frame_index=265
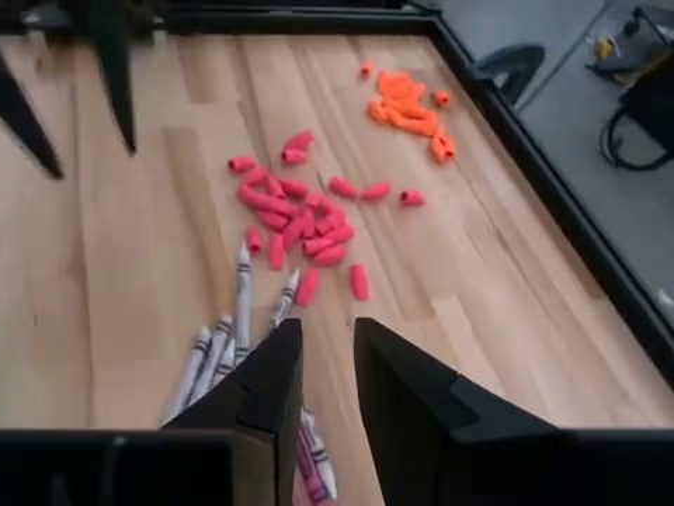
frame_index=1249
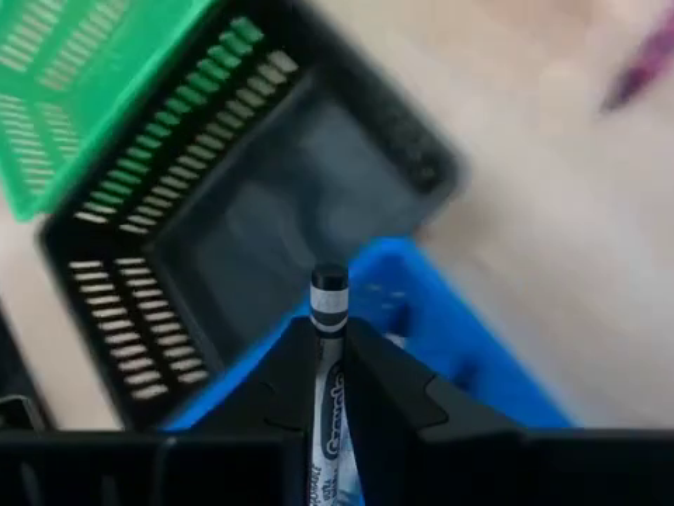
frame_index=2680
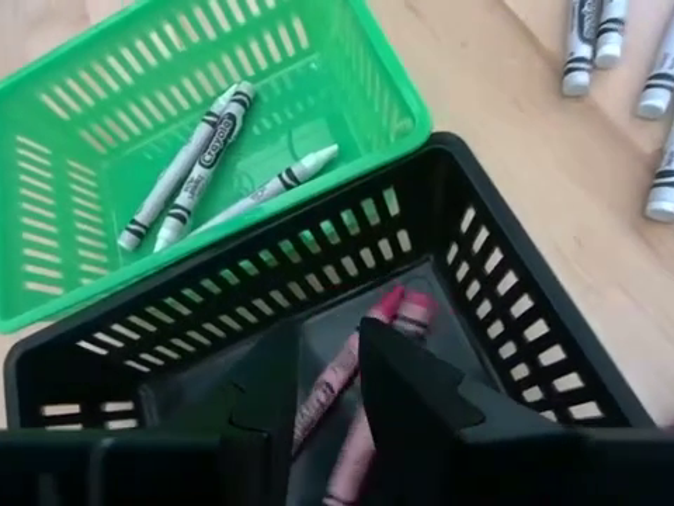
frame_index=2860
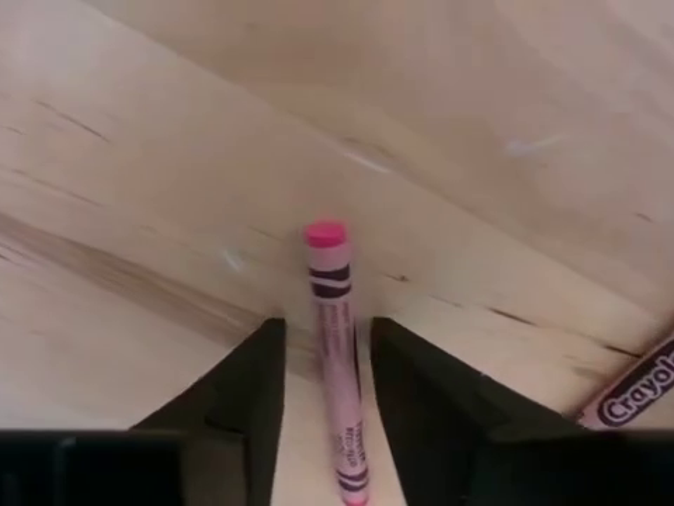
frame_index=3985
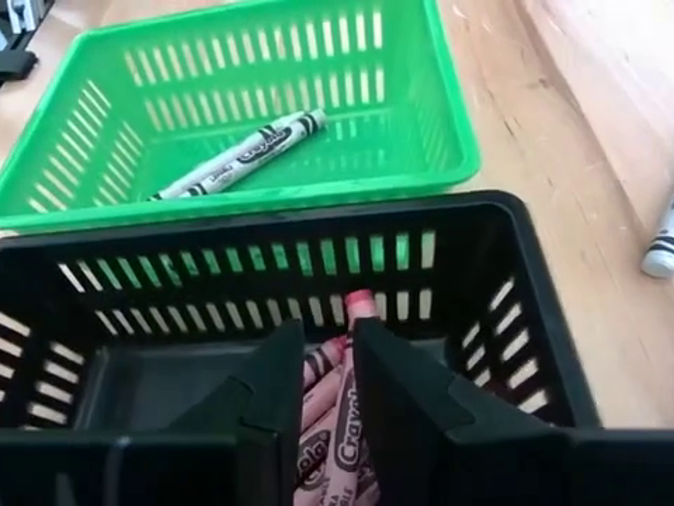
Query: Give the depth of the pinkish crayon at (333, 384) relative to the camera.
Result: 5.3 inches
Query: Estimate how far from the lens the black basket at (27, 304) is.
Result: 5.3 inches
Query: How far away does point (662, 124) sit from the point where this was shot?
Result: 7.8 inches
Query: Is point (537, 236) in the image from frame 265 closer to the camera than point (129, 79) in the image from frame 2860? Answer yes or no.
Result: no
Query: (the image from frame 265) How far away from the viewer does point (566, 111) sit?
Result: 82.2 inches
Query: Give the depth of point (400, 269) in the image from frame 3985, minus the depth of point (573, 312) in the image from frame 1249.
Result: -1.2 inches
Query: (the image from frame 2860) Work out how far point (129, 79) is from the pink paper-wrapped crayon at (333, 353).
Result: 2.9 inches
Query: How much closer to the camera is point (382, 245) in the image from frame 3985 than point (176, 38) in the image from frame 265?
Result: 12.1 inches
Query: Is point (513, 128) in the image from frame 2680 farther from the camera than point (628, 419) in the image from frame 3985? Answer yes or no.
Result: yes
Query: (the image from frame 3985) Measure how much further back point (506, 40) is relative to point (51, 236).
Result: 4.6 inches
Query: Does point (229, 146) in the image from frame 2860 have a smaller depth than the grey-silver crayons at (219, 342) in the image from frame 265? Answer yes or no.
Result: yes
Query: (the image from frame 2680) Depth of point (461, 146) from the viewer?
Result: 4.9 inches
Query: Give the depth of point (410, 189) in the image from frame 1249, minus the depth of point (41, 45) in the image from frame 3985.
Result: -5.1 inches
